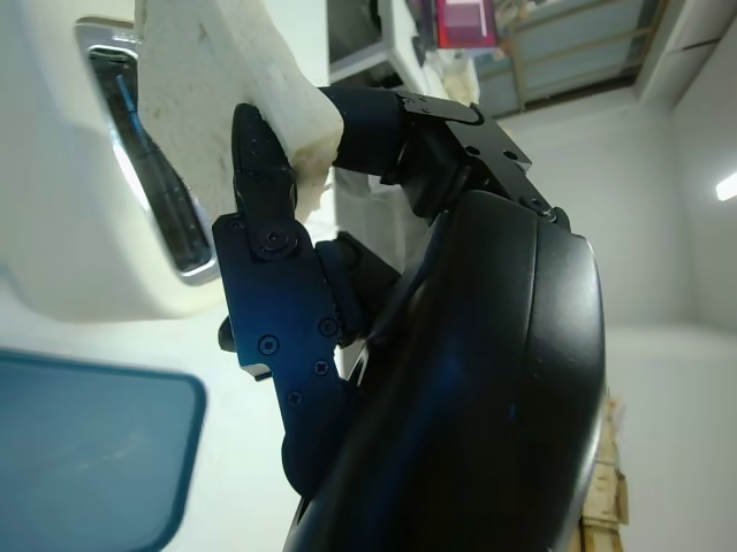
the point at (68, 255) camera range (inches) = 8.1
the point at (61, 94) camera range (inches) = 6.4
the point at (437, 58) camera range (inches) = 62.9
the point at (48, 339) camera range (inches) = 11.0
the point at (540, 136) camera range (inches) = 175.8
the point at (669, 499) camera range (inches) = 101.6
